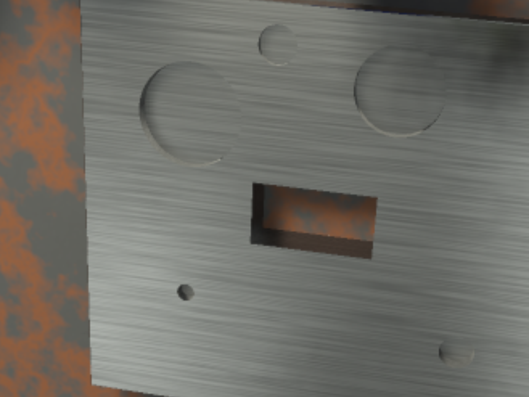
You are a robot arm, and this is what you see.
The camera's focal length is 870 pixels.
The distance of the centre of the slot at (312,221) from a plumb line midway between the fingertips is 2 inches.
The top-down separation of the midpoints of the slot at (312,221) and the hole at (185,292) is 3 inches.
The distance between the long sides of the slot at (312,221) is 1 inch.
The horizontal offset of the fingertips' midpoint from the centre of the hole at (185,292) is 4 inches.
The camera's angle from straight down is 22 degrees.
